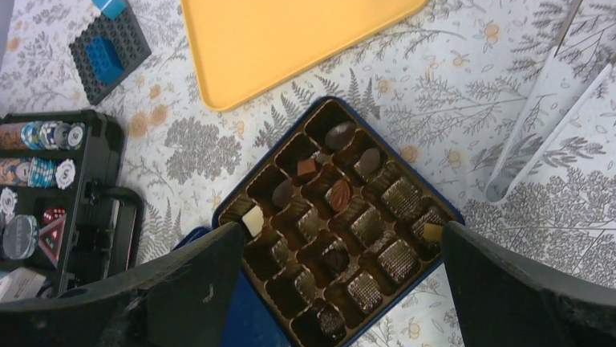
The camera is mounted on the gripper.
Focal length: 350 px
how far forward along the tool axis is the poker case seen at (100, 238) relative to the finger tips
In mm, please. 152 millimetres
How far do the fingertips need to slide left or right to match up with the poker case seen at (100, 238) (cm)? left by 31.4 centimetres
